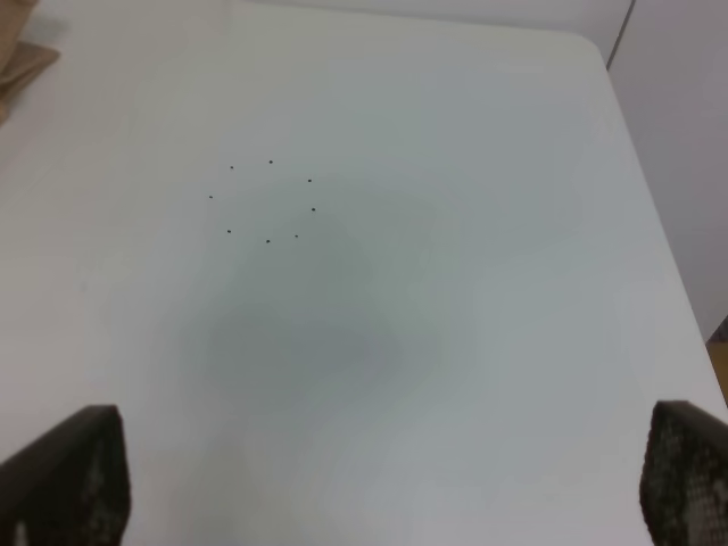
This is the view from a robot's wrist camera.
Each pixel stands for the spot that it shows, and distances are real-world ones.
Measured point to point, the spot at 592,212 and the spot at 439,327 are 18cm apart.
Measured point to point, the spot at 650,126 and the bag at 21,61 are 65cm apart.
Measured point to point, the spot at 165,58 and the spot at 255,142 are 14cm apart.
Measured point to point, the spot at 472,441 and the spot at 645,126 are 54cm apart.
The camera sees the bag at 21,61 at a depth of 58cm.
In camera coordinates, the spot at 439,327 has a depth of 46cm.
In this image, the depth of the spot at 650,126 is roughly 80cm.
